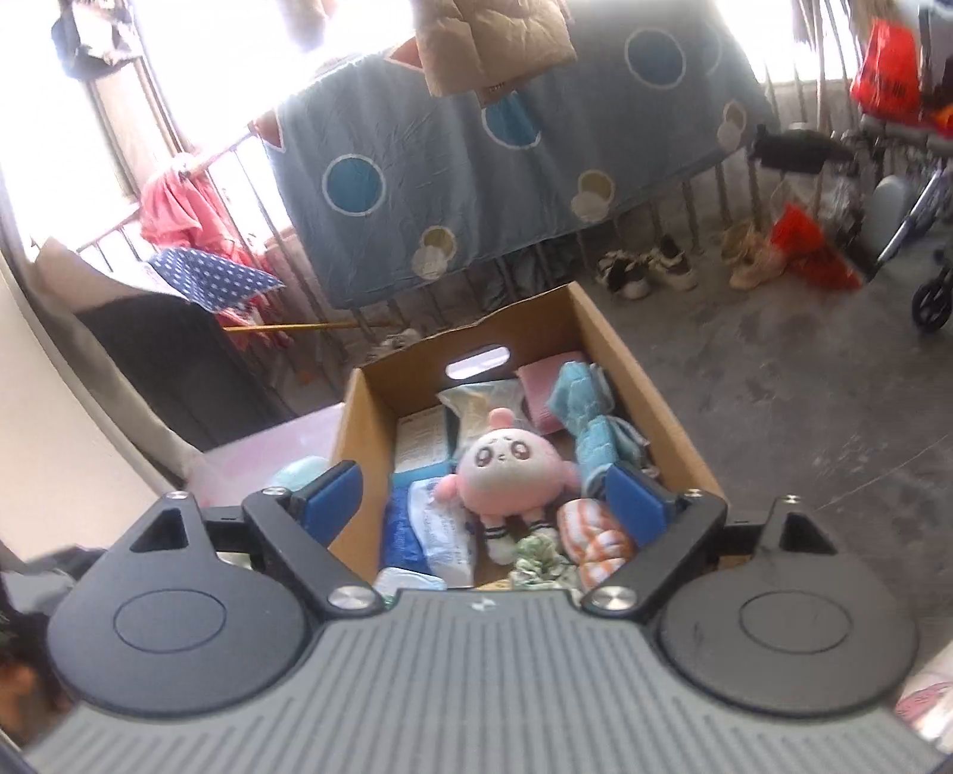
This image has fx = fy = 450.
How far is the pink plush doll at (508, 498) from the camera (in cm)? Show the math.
Actual size ≈ 9.8 cm
Edge pixels: (484, 527), (552, 446)
Apparent size = sqrt((552 - 484)^2 + (527 - 446)^2) = 106 px
Depth = focal length * actual size / apparent size = 450 * 9.8 / 106 = 41.6 cm
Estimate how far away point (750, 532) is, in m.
0.074
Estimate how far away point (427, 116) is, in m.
1.267
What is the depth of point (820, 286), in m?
1.124
